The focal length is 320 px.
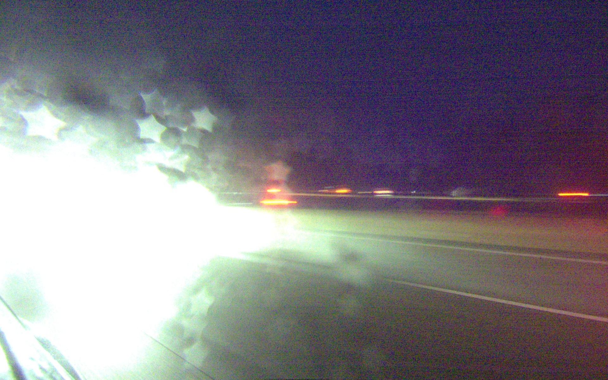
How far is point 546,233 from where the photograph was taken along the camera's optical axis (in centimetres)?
804

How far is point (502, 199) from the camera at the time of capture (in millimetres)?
34745

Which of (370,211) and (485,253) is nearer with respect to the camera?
(485,253)

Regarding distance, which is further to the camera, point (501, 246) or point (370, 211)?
point (370, 211)

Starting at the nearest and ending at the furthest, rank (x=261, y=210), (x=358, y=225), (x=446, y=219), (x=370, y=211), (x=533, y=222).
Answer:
(x=533, y=222) → (x=446, y=219) → (x=358, y=225) → (x=370, y=211) → (x=261, y=210)

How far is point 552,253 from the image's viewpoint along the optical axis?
7.54 meters

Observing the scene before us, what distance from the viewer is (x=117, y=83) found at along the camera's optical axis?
1285mm

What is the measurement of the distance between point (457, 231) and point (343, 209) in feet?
20.3

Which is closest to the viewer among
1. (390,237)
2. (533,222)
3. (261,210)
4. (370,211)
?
(533,222)

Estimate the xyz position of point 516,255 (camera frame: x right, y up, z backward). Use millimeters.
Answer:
(5183, -1531, -7538)

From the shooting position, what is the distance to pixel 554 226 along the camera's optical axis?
7976mm

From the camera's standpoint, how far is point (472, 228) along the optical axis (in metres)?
9.20

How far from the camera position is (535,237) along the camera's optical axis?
816cm

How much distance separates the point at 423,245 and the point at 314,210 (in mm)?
5061

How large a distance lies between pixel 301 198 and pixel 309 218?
12908 mm

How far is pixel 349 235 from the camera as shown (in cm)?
1124

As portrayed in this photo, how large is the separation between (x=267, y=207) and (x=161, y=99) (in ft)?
56.8

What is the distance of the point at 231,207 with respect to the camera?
56.1 feet

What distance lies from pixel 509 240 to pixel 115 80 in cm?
978

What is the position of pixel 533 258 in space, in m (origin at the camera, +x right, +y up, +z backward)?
(5.33, -1.54, -7.19)

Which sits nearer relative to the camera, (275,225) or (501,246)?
(501,246)

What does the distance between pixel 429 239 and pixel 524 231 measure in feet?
7.98

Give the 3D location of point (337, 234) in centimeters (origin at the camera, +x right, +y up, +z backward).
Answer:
(135, -156, -1109)
